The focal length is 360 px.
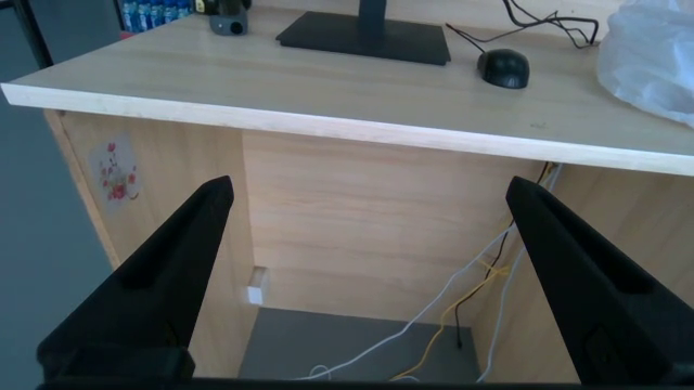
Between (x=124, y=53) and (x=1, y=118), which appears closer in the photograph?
(x=124, y=53)

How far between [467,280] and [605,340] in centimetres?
106.6

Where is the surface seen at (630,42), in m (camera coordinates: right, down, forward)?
(0.325, -0.183, 0.394)

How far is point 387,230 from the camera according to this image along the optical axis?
99.5 cm

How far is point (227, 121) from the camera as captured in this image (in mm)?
302

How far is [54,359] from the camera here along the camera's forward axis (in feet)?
0.21

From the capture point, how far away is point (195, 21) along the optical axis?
535mm

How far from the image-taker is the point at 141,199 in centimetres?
50.9

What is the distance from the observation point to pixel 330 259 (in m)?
1.07

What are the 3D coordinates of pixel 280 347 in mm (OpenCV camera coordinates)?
(-211, 473, 1143)

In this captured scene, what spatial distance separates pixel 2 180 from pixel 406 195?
5.037 ft

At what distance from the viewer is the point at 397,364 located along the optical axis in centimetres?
112.4

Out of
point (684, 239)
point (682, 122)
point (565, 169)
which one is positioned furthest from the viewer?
point (565, 169)

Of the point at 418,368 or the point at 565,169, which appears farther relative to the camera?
the point at 418,368

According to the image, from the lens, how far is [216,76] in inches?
14.03

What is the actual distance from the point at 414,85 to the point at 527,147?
14.4 cm

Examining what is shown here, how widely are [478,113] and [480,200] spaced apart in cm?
63.4

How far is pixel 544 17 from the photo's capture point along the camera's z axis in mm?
685

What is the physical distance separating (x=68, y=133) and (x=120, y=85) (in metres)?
0.10

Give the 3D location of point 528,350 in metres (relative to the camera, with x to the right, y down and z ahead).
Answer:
(0.467, 0.376, 0.885)

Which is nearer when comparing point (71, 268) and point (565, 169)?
point (565, 169)

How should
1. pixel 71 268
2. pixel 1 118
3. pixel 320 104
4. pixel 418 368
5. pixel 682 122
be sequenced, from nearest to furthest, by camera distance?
pixel 320 104, pixel 682 122, pixel 418 368, pixel 71 268, pixel 1 118

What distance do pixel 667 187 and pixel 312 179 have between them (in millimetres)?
690
